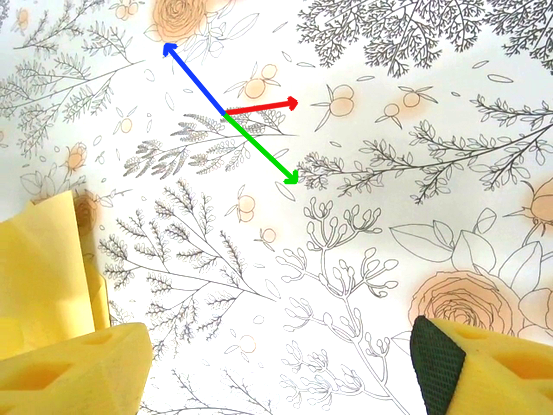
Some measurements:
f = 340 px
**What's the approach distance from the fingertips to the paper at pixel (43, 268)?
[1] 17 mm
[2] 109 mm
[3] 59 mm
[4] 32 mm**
[2] 109 mm

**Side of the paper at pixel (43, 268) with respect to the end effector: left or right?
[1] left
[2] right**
[1] left

